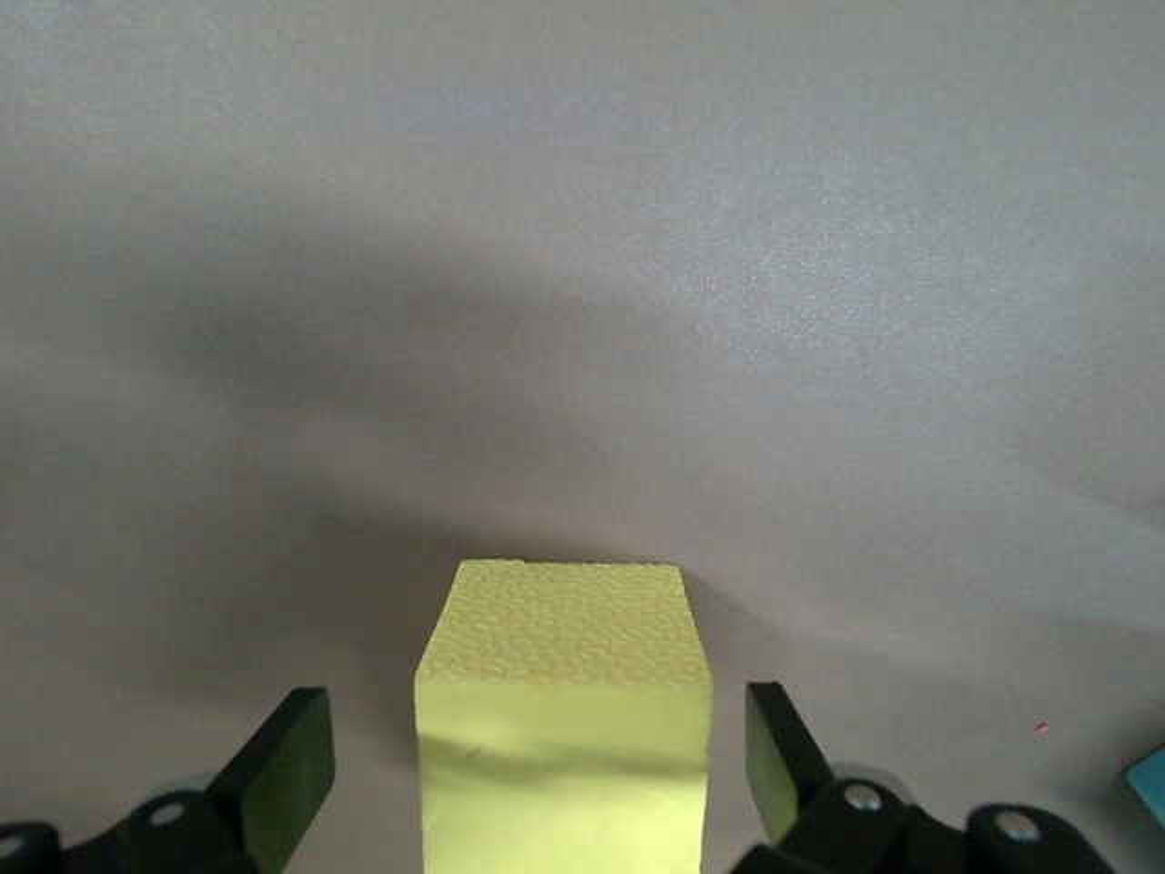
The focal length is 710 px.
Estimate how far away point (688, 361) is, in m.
0.183
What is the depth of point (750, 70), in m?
0.168
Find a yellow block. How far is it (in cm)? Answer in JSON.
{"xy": [565, 681], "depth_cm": 13.8}
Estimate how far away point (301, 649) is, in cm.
20.0
